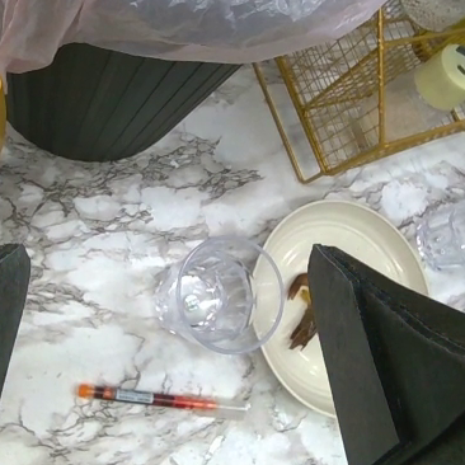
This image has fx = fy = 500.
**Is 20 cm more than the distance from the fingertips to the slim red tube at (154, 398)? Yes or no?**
No

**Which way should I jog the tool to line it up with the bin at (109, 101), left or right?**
Left

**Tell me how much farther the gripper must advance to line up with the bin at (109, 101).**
Approx. 15.4 cm

